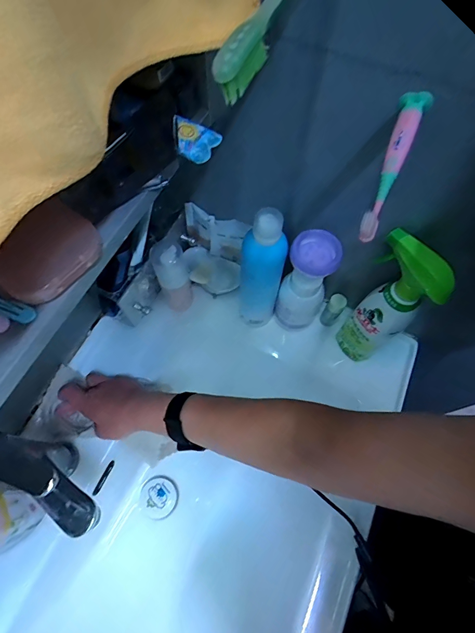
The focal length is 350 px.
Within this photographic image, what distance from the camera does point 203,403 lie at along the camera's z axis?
1.327 ft

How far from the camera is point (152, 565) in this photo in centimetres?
57.5

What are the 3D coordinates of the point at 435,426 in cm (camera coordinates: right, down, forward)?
(15.3, 8.5, 27.2)

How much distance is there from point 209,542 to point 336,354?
1.227ft

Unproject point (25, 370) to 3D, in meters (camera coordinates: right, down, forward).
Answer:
(-0.159, 0.041, 0.263)

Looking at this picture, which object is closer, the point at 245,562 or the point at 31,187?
the point at 31,187

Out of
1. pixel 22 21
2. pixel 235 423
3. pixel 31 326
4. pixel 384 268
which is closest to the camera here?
pixel 22 21

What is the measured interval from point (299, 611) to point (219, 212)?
1.974 ft

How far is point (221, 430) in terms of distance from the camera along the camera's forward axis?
1.287 ft

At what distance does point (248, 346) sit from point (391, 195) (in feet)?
1.02

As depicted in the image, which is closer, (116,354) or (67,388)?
(67,388)

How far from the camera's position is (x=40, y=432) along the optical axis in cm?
51.0

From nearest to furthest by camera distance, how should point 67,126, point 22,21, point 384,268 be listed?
1. point 22,21
2. point 67,126
3. point 384,268

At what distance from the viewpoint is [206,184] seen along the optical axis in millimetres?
515

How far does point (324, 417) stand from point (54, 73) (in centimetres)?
32.0

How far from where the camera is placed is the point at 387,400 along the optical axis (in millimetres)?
532

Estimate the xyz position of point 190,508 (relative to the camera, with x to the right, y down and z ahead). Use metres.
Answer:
(-0.081, 0.328, 0.605)

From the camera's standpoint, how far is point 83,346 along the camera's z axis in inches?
22.57

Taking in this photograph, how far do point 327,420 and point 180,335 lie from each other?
1.053 feet

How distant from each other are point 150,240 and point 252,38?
403 mm

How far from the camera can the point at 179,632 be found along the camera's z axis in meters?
0.53

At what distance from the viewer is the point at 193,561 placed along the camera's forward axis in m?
0.58

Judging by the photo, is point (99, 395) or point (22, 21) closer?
point (22, 21)
